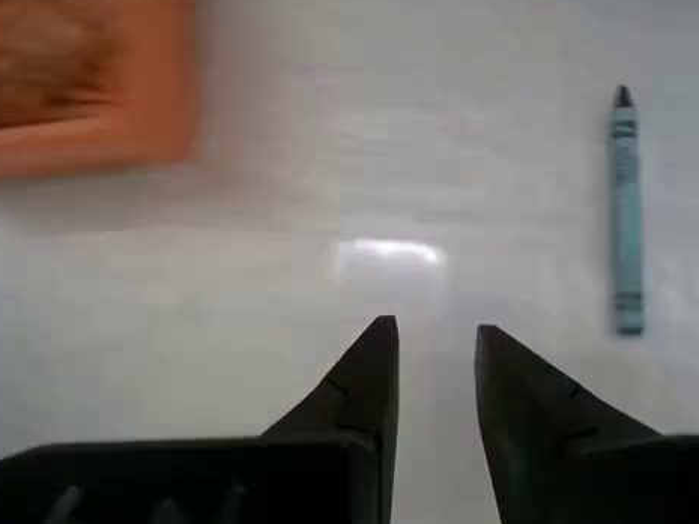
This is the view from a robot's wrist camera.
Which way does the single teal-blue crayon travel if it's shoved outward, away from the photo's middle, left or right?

right

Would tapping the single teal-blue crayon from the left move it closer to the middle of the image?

no

